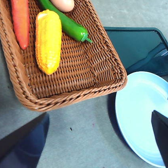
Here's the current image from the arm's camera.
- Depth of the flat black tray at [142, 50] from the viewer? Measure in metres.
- Approximately 0.51 metres.
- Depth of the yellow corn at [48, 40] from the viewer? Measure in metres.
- Approximately 0.31 metres.
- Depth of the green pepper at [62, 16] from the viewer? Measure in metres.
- Approximately 0.38 metres.
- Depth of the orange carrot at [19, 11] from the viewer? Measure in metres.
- Approximately 0.32 metres.
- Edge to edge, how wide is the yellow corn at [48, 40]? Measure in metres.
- Around 0.04 metres, I'd say.
